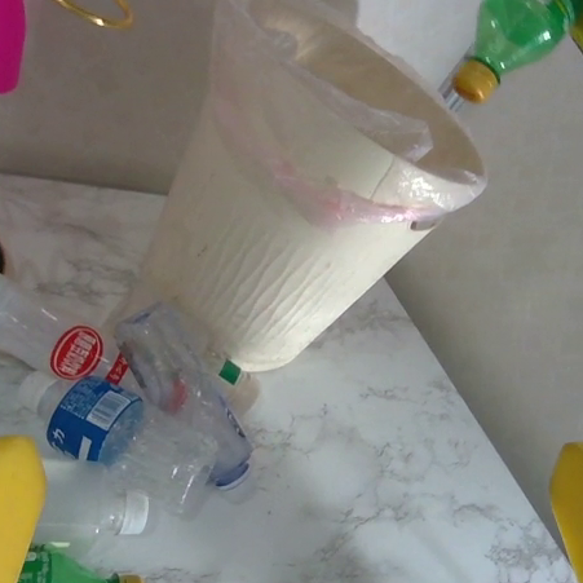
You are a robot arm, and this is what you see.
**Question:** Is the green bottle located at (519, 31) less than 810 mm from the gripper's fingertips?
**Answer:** Yes.

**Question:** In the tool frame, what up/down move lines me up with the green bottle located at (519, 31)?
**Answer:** Up 68 mm.

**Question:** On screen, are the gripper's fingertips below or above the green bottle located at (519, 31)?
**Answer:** Below.

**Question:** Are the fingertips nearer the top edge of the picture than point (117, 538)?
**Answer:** Yes.

